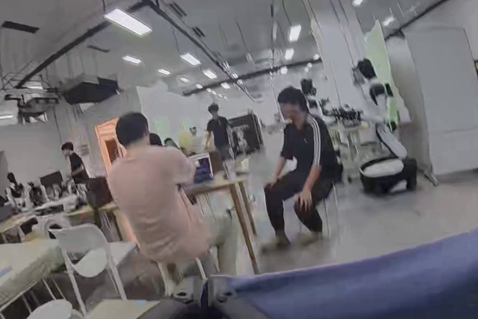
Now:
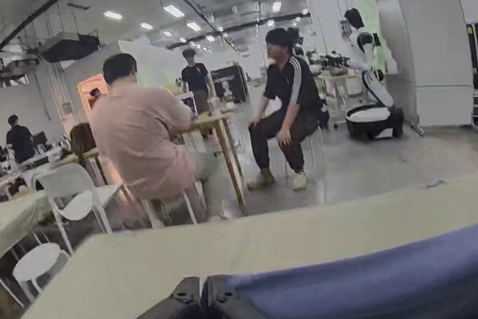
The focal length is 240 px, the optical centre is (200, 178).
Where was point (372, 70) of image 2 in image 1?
[385, 122]
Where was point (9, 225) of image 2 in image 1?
[21, 272]
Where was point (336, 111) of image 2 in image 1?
[349, 162]
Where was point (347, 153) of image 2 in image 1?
[362, 208]
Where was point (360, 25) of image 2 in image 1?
[372, 75]
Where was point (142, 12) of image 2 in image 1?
[160, 58]
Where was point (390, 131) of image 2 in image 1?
[404, 184]
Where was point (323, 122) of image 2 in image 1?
[337, 178]
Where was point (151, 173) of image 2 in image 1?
[165, 237]
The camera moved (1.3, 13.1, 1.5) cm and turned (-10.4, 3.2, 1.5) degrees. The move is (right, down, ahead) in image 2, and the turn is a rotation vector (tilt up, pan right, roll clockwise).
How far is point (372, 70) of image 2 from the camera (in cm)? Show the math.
In image 1: (385, 122)
Lens distortion: too large to triangulate
Estimated depth ≈ 208.0 cm
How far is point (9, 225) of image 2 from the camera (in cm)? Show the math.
In image 1: (21, 272)
Lens distortion: too large to triangulate
Estimated depth ≈ 133.7 cm
